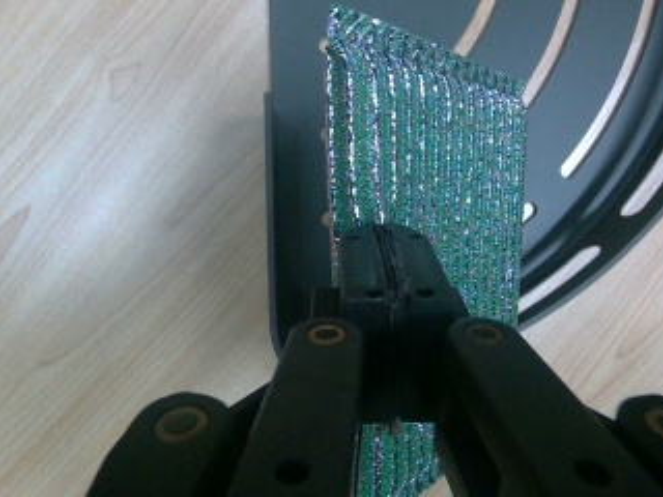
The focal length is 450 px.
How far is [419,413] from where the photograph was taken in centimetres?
8.3

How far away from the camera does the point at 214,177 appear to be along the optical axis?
0.702 feet

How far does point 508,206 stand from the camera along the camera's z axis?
0.568 ft

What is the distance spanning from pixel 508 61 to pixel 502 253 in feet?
0.350

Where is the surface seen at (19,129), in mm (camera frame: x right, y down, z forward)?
(-142, -54, 205)

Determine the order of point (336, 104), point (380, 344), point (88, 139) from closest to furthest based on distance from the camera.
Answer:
1. point (380, 344)
2. point (336, 104)
3. point (88, 139)

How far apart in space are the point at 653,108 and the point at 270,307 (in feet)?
0.716

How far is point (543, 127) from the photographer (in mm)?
223

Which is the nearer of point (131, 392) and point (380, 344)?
point (380, 344)

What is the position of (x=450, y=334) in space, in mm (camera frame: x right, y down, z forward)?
(20, 14, 74)

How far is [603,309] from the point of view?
0.236 metres

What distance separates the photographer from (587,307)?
0.771 feet

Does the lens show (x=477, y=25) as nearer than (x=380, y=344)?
No

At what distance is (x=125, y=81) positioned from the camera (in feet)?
0.679

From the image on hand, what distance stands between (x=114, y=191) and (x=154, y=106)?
1.72 inches

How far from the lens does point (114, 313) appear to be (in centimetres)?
21.7

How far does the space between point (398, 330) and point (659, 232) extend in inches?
8.80

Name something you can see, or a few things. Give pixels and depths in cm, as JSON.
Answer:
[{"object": "glittering fabric", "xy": [427, 156], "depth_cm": 14.1}]
